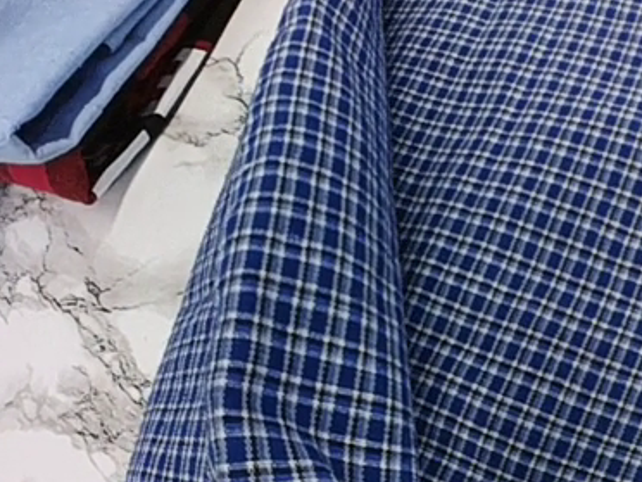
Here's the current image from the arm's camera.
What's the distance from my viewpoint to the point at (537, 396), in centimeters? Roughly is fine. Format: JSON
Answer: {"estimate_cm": 14}
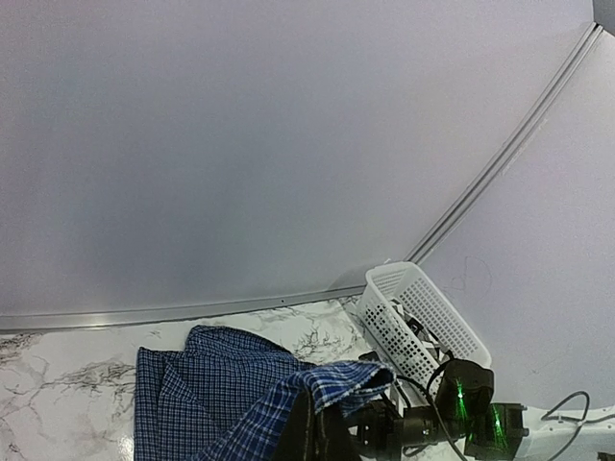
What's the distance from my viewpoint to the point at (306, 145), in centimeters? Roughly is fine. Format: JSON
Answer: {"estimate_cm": 39}
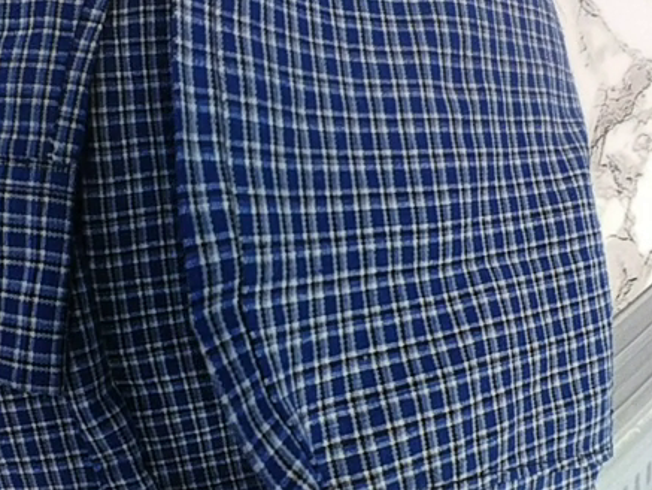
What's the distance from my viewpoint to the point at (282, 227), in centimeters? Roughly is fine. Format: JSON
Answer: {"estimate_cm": 10}
